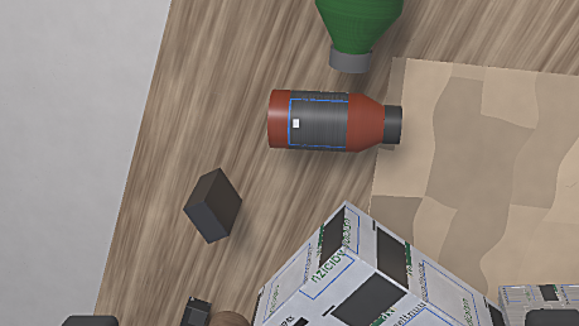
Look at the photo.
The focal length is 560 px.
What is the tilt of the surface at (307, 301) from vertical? 90°
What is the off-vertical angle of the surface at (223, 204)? 0°
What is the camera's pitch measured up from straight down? 30°
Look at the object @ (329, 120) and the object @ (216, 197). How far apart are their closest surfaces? 63 millimetres
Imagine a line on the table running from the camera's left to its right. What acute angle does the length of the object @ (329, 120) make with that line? 0°
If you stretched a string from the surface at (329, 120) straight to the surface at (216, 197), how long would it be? 122 millimetres
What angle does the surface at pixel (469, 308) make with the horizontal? 90°
